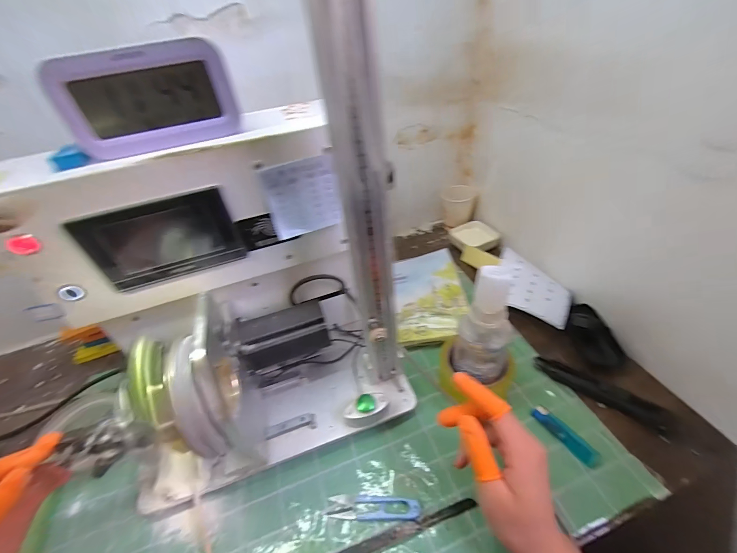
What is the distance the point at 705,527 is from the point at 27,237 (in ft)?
2.842

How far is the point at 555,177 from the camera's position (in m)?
0.523

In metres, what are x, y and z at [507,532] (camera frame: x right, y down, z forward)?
(0.124, 0.228, 0.290)

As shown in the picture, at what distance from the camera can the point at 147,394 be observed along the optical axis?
0.880ft

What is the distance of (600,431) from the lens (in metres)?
0.397

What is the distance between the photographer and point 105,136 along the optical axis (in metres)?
0.283

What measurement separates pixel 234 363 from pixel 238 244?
0.457 feet

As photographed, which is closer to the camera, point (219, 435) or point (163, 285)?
point (219, 435)

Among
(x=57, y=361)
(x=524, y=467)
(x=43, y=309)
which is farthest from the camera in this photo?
(x=57, y=361)

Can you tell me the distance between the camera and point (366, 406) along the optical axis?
406mm

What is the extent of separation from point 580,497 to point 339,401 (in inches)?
11.56

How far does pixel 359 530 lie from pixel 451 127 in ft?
2.228

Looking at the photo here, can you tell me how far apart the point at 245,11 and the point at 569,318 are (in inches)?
25.66

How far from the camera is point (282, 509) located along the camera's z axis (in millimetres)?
373

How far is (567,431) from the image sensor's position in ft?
1.310

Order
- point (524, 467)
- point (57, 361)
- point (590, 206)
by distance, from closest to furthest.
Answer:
1. point (524, 467)
2. point (590, 206)
3. point (57, 361)

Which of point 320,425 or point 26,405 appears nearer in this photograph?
point 320,425

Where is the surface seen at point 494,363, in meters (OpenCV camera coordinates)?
(0.156, 0.108, 0.402)

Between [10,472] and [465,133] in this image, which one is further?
[465,133]

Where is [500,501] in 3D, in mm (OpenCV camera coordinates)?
(117, 199, 287)

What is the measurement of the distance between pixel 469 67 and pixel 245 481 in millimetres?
751

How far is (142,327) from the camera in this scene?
0.430 metres

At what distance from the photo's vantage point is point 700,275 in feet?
1.257
